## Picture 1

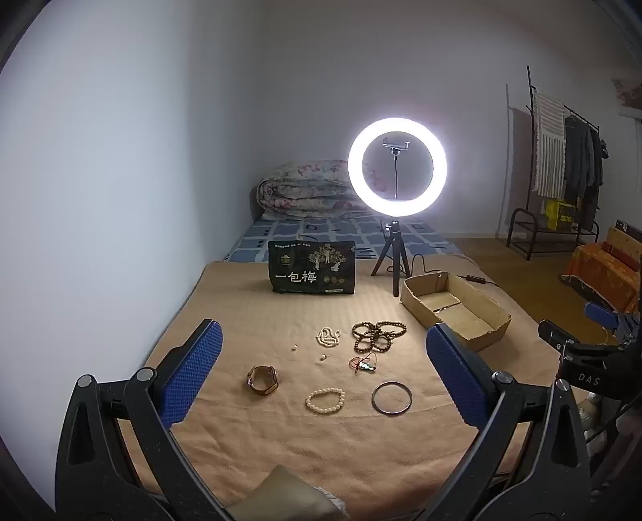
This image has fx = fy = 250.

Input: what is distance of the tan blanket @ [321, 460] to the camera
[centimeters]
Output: The camera is separated from the tan blanket @ [321, 460] by 25.8 cm.
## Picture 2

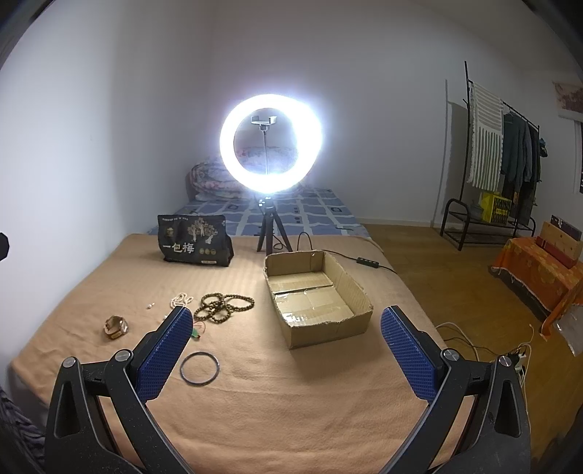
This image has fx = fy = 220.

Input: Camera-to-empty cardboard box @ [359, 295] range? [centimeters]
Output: The empty cardboard box @ [359, 295] sits 43.6 cm from the camera.
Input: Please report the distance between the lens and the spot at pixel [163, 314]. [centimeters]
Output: Looking through the camera, the spot at pixel [163, 314] is about 42.6 cm away.
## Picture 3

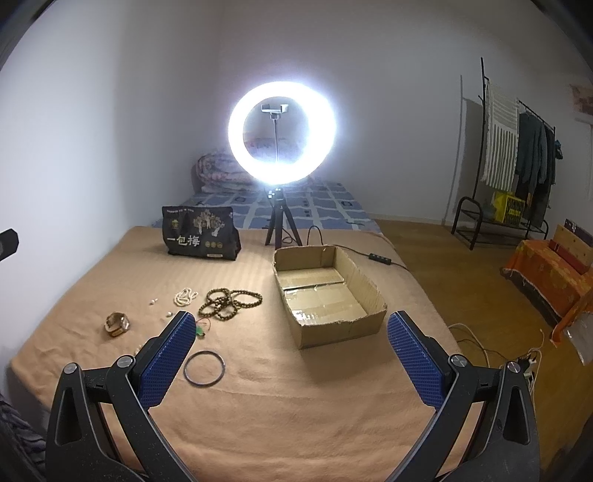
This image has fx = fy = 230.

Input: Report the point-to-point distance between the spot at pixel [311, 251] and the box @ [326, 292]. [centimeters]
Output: As the crow flies, the spot at pixel [311, 251] to the box @ [326, 292] is 12.0 cm.
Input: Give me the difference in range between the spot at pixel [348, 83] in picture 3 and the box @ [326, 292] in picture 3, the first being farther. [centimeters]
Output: Behind the box @ [326, 292] in picture 3, at a greater camera distance, sits the spot at pixel [348, 83] in picture 3, by 91.4 cm.
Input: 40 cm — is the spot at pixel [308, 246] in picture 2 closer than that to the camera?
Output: nope
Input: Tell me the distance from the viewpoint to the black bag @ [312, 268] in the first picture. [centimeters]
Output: The black bag @ [312, 268] in the first picture lies at roughly 66.2 cm from the camera.
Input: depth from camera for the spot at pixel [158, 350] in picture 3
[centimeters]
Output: From the lens, the spot at pixel [158, 350] in picture 3 is about 7.3 cm away.
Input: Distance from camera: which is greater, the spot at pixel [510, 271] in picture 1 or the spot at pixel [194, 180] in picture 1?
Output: Given the spot at pixel [510, 271] in picture 1 and the spot at pixel [194, 180] in picture 1, the farther one from the lens is the spot at pixel [510, 271] in picture 1.
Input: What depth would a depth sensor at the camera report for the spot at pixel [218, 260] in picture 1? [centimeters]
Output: The depth at the spot at pixel [218, 260] in picture 1 is 89.8 cm.
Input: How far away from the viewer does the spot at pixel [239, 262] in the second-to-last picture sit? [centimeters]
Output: Relative to the camera, the spot at pixel [239, 262] in the second-to-last picture sits at a depth of 65.3 cm.
